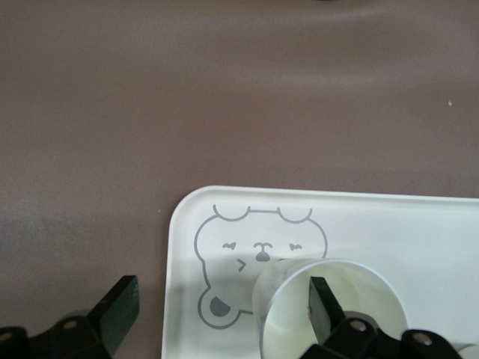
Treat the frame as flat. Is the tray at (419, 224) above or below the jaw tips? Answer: above
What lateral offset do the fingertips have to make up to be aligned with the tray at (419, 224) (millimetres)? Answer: 159 mm to the right
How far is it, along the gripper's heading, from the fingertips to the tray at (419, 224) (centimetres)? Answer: approximately 7.9 cm
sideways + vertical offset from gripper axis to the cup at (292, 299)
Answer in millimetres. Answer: 48 mm to the right; 31 mm down
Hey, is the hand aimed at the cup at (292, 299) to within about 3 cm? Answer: no
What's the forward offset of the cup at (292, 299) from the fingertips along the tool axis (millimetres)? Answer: approximately 52 mm
